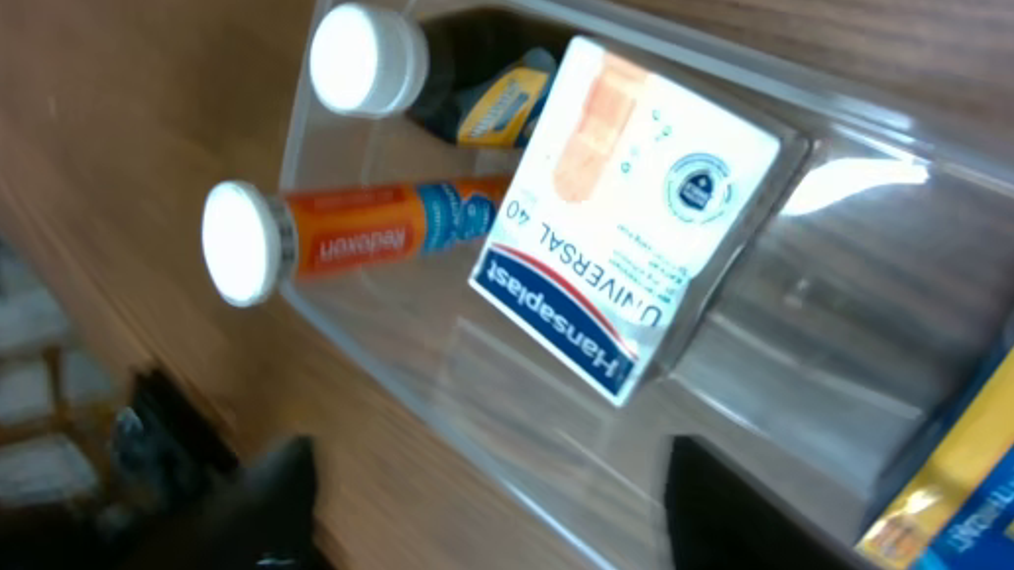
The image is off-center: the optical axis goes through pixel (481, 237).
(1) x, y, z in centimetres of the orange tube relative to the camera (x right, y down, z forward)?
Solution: (-3.5, -0.3, 20.7)
